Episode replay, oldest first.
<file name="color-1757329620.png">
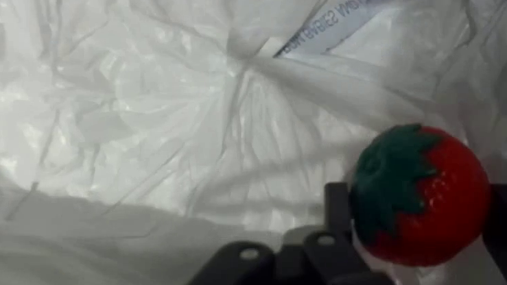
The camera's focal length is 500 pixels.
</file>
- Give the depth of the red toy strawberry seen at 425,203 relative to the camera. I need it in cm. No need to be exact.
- The red toy strawberry seen at 425,203 has a depth from the camera of 15cm.
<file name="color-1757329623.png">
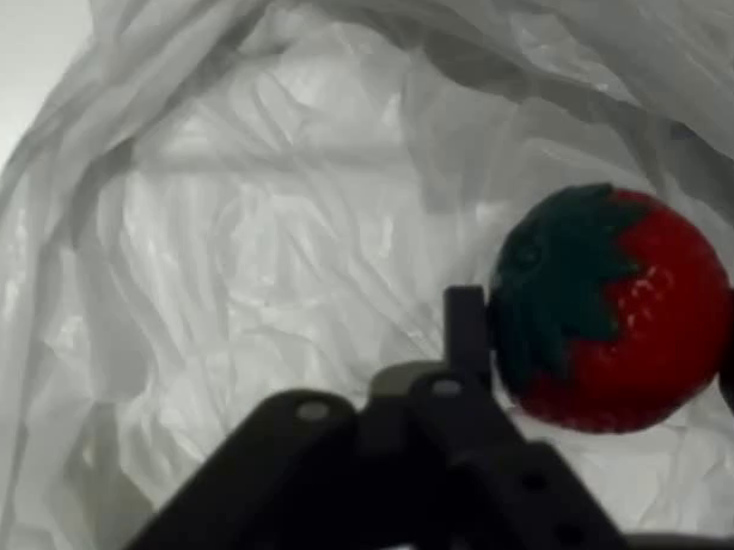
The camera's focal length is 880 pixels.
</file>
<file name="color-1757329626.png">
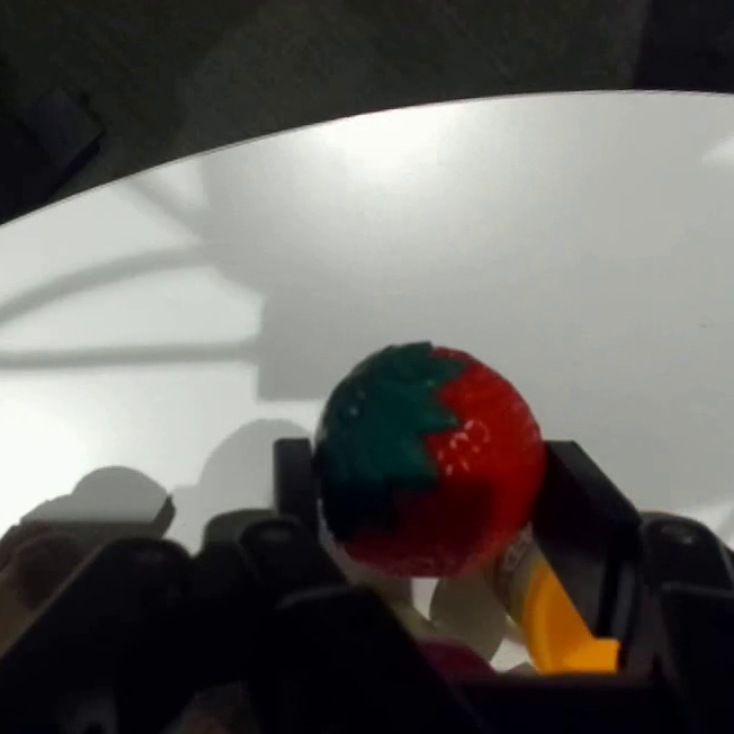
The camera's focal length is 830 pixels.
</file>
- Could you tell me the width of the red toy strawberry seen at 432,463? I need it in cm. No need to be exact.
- Width-wise, the red toy strawberry seen at 432,463 comes in at 4cm.
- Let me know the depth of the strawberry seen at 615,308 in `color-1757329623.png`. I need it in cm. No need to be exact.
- Seen from the camera, the strawberry seen at 615,308 in `color-1757329623.png` lies at a depth of 15cm.
